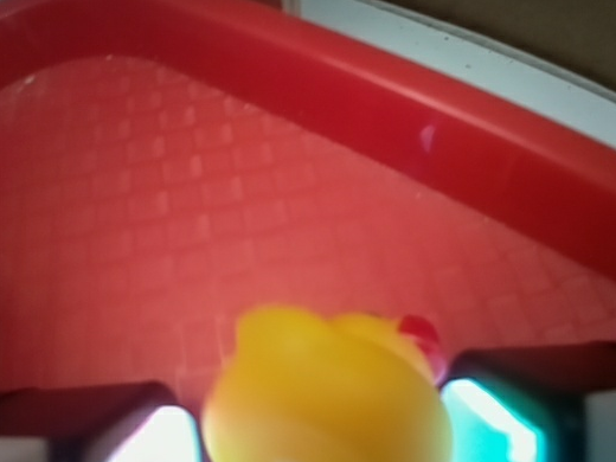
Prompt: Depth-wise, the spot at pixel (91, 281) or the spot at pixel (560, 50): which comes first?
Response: spot at pixel (91, 281)

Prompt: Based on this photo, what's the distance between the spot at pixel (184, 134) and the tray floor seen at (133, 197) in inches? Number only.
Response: 0.8

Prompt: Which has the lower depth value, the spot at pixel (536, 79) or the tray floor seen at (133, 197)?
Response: tray floor seen at (133, 197)

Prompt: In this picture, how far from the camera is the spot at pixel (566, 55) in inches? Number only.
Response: 4.3

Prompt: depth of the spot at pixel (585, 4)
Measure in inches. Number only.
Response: 3.8

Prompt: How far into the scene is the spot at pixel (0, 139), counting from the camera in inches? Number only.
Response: 3.9

